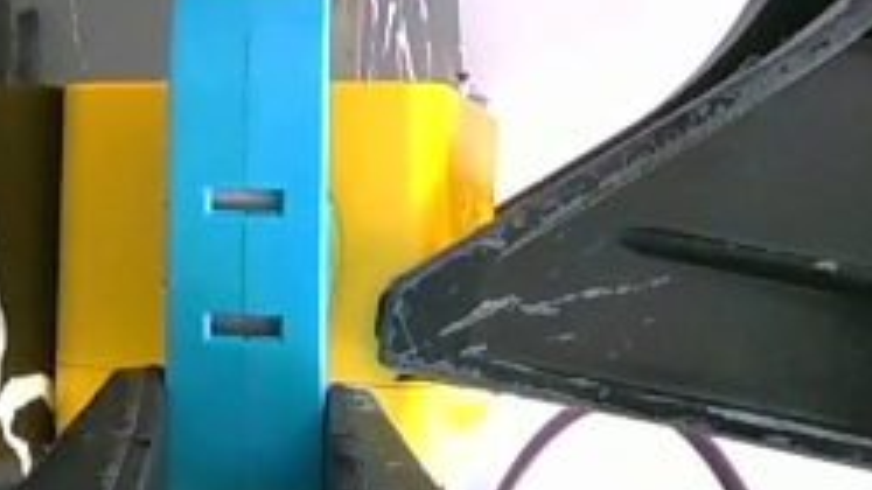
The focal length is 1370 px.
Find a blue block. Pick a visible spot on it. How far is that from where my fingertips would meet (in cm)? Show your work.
Where the fingertips would meet: pixel (250, 428), depth ~ 14.9 cm
Blue block: pixel (250, 36), depth ~ 13.9 cm
Ahead = object depth - fingertip depth = 13.9 - 14.9 = -1.0 cm
Right of the fingertips ~ 0.0 cm
Down from the fingertips ~ -4.1 cm
Distance = sqrt(ahead**2 + right**2 + down**2) = sqrt((-1.0)**2 + 0.0**2 + (-4.1)**2) = 4.2 cm
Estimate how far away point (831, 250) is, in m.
0.179
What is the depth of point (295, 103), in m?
0.138
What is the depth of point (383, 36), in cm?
42.7
